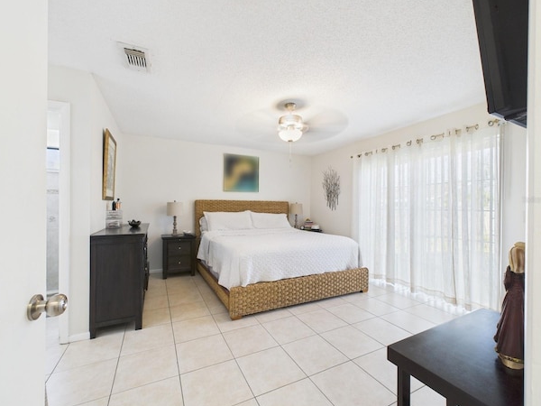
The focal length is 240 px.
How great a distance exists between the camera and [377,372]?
1.77 metres

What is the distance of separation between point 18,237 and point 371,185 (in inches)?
163

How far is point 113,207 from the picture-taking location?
10.4ft

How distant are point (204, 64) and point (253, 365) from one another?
2.45 metres

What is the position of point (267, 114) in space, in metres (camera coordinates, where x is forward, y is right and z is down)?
(3.06, -0.04, -1.15)

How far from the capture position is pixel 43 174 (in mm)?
664

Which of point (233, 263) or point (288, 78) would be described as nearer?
point (288, 78)

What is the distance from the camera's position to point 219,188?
4.73m

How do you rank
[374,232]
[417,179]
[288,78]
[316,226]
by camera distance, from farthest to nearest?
[316,226]
[374,232]
[417,179]
[288,78]

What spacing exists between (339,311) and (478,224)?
183cm

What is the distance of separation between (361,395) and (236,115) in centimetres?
303

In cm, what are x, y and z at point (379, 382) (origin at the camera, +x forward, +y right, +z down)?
(167, 74, 123)

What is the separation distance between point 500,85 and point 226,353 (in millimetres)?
2249

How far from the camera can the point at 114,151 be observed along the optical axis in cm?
316

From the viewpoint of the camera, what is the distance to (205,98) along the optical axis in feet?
8.71

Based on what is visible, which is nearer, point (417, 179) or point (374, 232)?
point (417, 179)

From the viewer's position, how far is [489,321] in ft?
3.59

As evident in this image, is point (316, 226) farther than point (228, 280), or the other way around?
point (316, 226)

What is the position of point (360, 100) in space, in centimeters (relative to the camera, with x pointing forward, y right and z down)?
(265, 100, -114)

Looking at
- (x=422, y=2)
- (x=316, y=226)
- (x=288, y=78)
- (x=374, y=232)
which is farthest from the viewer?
(x=316, y=226)

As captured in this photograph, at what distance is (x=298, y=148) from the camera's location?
487cm

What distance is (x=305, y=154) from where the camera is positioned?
18.0 feet

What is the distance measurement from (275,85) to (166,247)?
306 centimetres
